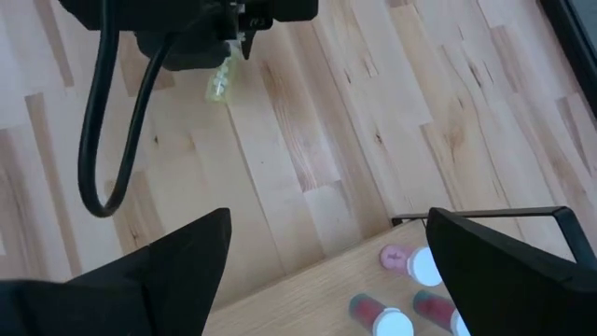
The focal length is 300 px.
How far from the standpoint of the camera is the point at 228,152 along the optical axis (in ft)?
1.01

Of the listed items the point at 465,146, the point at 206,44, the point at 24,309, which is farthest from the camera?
the point at 465,146

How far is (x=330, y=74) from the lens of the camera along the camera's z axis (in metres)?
0.34

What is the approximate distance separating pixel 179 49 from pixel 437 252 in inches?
7.34

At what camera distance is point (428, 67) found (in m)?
0.36

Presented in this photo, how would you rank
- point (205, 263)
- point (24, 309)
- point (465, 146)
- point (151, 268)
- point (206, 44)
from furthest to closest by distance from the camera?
point (465, 146), point (206, 44), point (205, 263), point (151, 268), point (24, 309)

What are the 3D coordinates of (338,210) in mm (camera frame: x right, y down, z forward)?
(36, 42, 316)

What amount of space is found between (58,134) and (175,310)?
0.981ft

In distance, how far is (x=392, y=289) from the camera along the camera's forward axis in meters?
0.27

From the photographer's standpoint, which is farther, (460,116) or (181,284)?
(460,116)

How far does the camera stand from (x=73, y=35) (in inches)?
11.77

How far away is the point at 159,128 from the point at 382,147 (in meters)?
0.23

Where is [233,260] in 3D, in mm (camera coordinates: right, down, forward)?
(-67, 87, 290)

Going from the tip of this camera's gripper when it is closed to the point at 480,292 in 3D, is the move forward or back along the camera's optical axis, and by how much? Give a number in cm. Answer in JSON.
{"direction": "back", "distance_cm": 3.0}

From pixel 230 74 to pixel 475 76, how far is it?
0.970ft

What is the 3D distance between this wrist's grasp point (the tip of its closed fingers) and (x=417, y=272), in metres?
0.13

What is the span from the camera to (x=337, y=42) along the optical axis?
0.35m

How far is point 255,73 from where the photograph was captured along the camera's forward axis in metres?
0.33

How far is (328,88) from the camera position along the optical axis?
338mm

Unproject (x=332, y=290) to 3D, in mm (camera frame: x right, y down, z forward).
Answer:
(25, 103, 258)

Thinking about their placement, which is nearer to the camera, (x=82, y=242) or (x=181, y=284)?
(x=181, y=284)

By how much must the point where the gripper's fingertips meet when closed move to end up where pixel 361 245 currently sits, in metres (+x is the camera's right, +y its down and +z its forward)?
(0.041, 0.049, 0.162)

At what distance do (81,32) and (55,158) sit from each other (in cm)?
12.9

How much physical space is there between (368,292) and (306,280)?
0.185 ft

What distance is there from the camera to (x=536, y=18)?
1.334ft

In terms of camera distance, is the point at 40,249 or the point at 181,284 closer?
the point at 181,284

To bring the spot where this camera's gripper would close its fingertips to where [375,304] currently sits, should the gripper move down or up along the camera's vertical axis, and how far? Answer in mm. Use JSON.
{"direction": "down", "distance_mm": 85}
